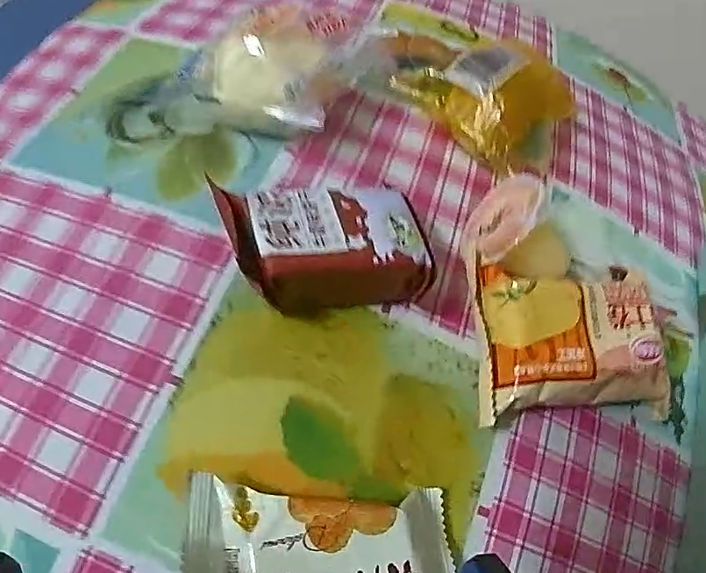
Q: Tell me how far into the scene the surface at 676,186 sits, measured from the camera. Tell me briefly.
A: 0.315m or so.
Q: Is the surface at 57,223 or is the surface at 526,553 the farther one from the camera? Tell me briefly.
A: The surface at 57,223 is more distant.
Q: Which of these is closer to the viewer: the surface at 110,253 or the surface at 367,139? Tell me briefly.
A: It looks like the surface at 110,253 is nearer.
